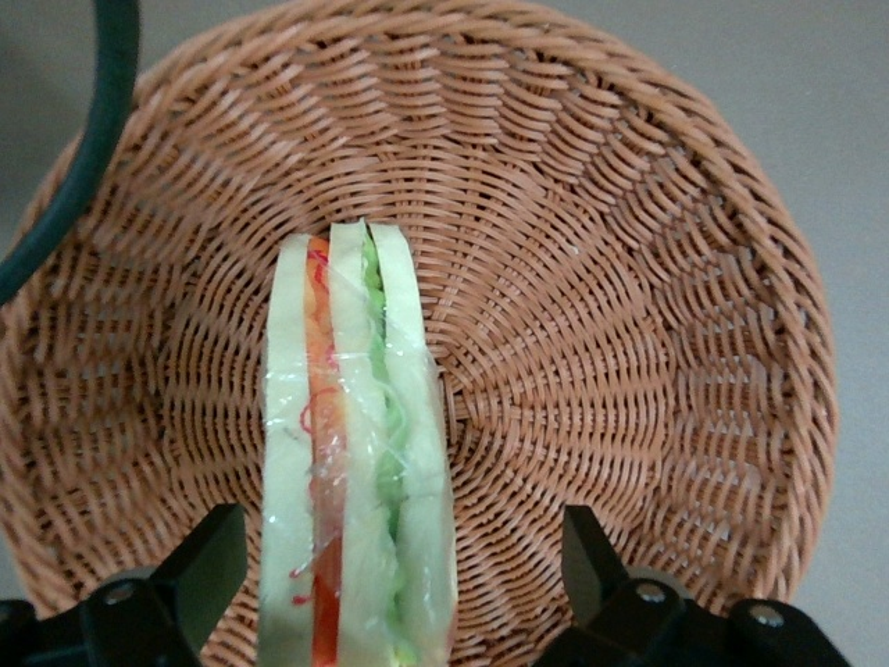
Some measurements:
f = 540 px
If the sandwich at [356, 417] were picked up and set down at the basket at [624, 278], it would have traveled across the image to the right.
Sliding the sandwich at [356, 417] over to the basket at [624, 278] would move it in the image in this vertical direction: up.
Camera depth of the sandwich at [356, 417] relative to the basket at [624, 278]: closer.
